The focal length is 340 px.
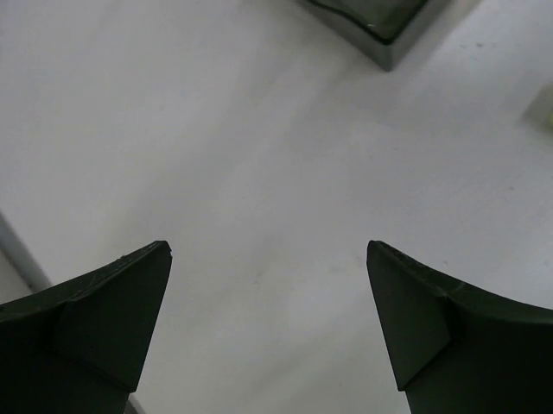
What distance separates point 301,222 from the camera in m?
0.294

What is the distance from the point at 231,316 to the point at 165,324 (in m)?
0.077

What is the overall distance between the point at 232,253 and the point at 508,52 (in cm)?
26.9

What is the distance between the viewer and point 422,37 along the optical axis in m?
0.257

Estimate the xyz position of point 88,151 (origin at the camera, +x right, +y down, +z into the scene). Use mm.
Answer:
(-209, -66, 368)

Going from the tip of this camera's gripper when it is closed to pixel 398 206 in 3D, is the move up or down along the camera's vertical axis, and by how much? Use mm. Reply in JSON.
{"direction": "up", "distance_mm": 20}

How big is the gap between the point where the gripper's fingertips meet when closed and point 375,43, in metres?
0.158

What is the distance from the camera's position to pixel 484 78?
24.5 cm

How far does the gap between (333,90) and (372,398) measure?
0.854 ft

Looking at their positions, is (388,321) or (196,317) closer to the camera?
(388,321)

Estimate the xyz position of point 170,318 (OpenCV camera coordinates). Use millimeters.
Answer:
(-110, 109, 342)

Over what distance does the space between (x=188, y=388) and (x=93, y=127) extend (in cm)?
29.3

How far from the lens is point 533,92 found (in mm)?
236

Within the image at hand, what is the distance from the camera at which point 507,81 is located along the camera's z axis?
241 millimetres

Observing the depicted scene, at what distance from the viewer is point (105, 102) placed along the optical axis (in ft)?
1.172

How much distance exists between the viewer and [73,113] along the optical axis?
37.3cm

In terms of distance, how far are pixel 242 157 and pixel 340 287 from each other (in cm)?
14.5

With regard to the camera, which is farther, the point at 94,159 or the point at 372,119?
the point at 94,159

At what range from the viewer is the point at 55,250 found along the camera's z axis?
391mm

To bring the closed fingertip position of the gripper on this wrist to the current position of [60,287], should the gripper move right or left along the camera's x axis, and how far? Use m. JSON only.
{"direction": "left", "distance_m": 0.056}

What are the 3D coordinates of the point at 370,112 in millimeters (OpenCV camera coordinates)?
(74, -80, 272)

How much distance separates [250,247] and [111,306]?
0.210 m

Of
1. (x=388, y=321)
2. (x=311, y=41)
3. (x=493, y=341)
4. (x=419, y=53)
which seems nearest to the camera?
(x=493, y=341)

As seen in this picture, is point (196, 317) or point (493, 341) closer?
point (493, 341)

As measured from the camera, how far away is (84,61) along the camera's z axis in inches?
14.35

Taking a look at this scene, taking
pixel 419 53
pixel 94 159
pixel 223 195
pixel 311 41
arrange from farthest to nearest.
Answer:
pixel 94 159 → pixel 223 195 → pixel 311 41 → pixel 419 53

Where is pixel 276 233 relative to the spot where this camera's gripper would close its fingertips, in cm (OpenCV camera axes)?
(0.3, 0.3, 15.2)
